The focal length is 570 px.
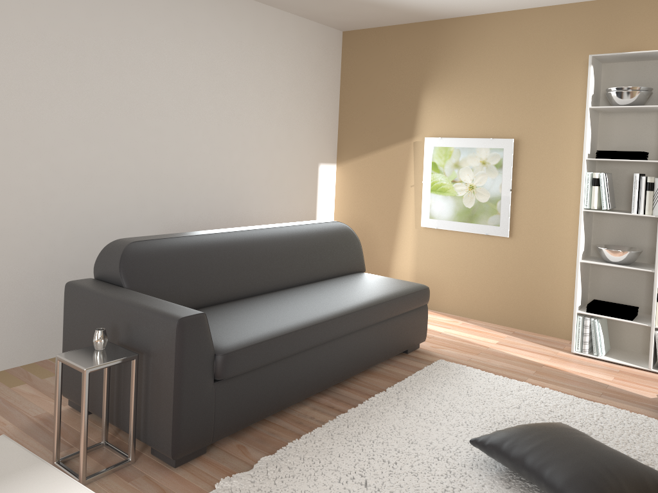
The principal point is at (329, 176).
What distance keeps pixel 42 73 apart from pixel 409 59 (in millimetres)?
3139

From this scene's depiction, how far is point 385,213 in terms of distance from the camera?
213 inches

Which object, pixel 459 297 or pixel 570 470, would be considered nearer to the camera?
pixel 570 470

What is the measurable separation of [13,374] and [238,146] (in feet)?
7.43

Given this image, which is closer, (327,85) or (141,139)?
(141,139)

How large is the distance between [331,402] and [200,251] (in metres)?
1.11

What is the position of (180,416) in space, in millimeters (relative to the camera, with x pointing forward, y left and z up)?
(2325, 612, -989)

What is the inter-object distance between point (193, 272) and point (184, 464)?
1.01 m

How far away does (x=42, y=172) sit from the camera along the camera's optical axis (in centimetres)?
343

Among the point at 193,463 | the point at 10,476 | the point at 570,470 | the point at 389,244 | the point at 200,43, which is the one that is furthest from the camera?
the point at 389,244

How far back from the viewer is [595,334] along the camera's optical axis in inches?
158

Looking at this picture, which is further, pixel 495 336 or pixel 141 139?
pixel 495 336

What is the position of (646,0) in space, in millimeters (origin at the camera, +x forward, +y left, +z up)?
(4084, -2295, 1275)

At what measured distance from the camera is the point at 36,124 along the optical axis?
11.1 feet

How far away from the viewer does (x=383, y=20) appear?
5.23m

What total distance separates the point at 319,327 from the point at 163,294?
2.72 ft

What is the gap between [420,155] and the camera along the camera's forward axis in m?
5.20

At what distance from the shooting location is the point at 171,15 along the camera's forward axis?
411 centimetres

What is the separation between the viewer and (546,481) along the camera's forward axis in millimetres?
2121

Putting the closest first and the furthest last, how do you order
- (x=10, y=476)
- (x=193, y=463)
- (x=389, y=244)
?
(x=10, y=476) → (x=193, y=463) → (x=389, y=244)

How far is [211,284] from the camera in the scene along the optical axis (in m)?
3.18

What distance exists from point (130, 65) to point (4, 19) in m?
0.82

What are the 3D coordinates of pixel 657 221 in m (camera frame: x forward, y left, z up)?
(4.03, -2.34, -0.32)
